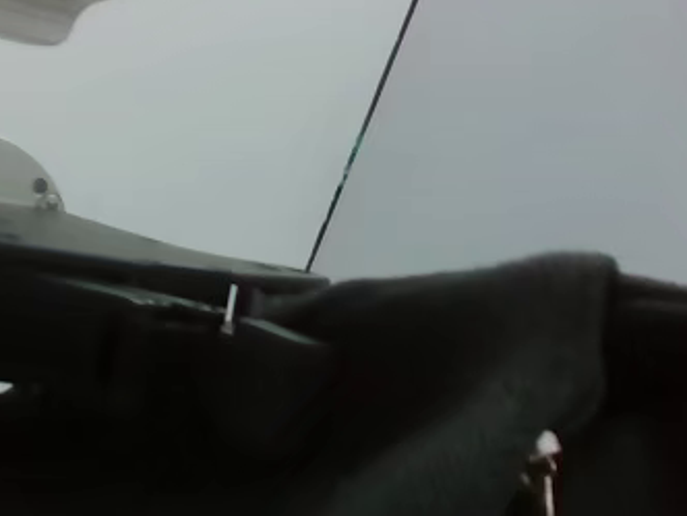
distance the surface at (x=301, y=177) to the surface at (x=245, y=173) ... 5 cm
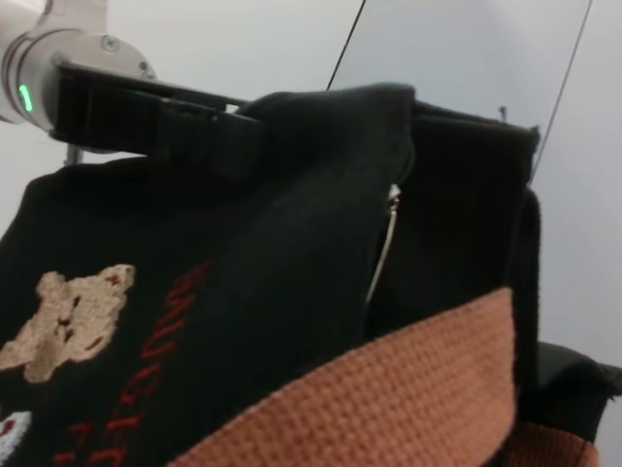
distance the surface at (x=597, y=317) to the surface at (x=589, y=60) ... 31 cm
